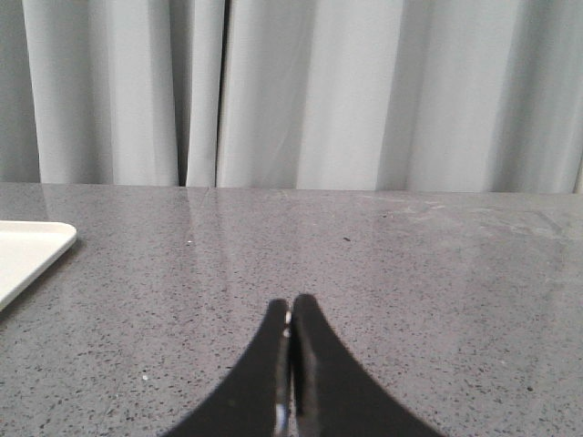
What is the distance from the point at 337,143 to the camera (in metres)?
0.671

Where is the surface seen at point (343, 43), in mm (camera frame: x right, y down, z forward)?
(76, -229, 626)

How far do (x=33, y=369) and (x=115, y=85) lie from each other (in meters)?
0.447

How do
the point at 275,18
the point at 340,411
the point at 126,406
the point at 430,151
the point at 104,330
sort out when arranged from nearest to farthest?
the point at 340,411, the point at 126,406, the point at 104,330, the point at 275,18, the point at 430,151

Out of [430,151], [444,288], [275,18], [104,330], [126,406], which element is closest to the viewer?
[126,406]

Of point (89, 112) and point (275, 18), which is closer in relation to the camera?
point (275, 18)

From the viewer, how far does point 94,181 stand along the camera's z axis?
2.200 ft

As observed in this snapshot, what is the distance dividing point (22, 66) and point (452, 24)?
0.594 meters

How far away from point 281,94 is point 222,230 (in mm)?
249

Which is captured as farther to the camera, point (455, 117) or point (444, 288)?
point (455, 117)

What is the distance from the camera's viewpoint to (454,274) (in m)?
0.411

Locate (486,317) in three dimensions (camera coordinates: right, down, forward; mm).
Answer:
(150, 83, 343)

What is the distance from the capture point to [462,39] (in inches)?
25.08

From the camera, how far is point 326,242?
1.539 feet

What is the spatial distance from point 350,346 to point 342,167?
0.412 meters

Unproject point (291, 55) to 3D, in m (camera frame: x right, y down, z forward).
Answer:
(0.003, -0.214, 0.631)

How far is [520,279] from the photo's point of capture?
1.335 feet

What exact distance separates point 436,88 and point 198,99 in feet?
1.142

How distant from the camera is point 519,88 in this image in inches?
26.02

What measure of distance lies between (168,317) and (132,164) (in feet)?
1.251

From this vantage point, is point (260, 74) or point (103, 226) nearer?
point (103, 226)

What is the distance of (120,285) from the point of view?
365 millimetres

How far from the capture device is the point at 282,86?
0.640m
